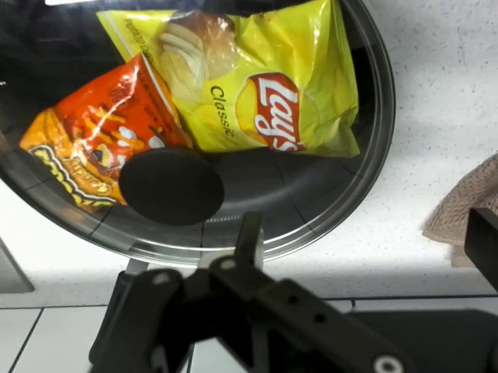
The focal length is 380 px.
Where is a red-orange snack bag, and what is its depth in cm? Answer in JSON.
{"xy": [104, 129], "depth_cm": 25.5}
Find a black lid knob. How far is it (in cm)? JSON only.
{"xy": [170, 187], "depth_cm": 21.2}
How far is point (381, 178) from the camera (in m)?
0.371
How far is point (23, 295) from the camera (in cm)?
47.6
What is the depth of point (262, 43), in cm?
22.8
